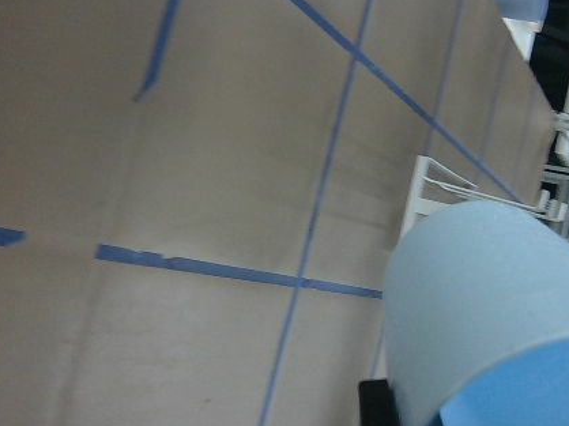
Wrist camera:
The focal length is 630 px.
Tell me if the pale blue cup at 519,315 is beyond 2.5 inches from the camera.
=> Yes
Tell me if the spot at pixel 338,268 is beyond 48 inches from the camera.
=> No
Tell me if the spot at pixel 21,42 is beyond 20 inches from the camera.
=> No
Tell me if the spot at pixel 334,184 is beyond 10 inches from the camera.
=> Yes
